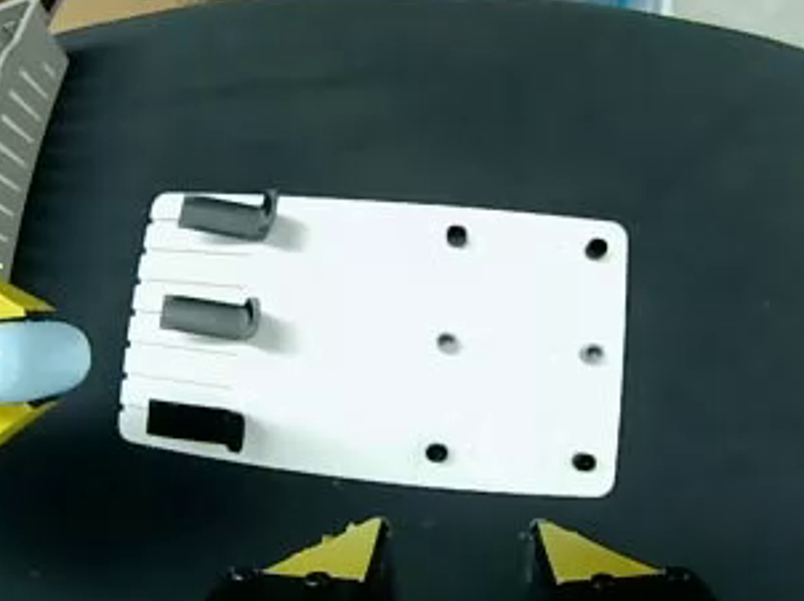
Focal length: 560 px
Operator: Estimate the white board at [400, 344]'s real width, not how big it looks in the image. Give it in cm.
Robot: around 15.8 centimeters
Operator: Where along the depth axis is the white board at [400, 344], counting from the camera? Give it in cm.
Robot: around 30.9 centimeters
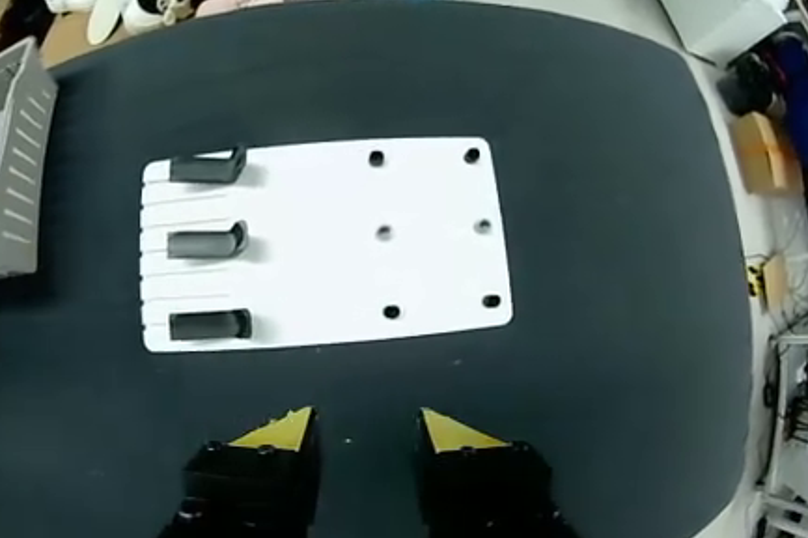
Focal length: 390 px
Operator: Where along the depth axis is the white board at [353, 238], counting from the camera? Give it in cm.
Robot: around 30.1 centimeters
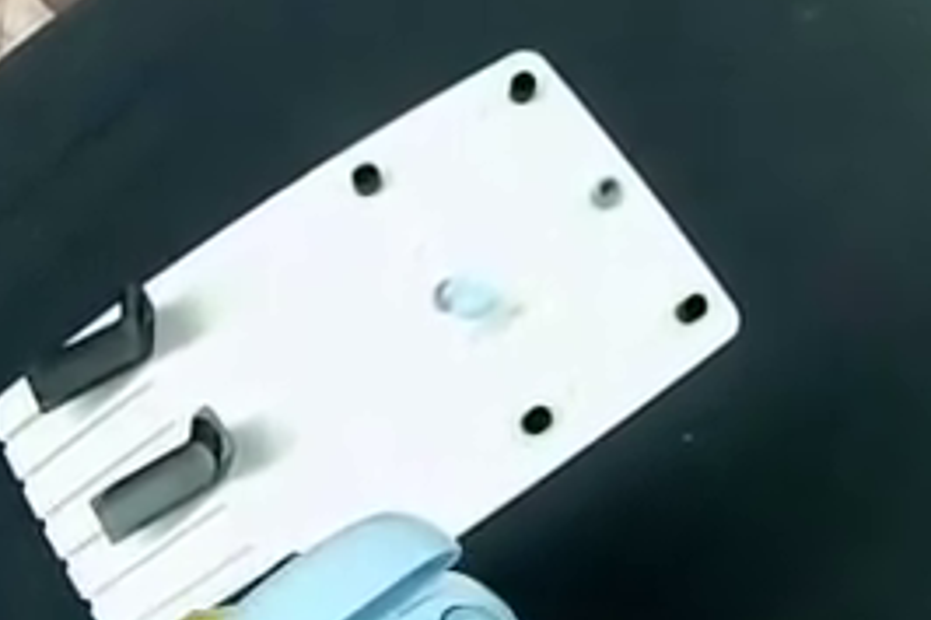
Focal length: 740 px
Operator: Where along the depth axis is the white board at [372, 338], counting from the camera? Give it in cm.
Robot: around 29.3 centimeters
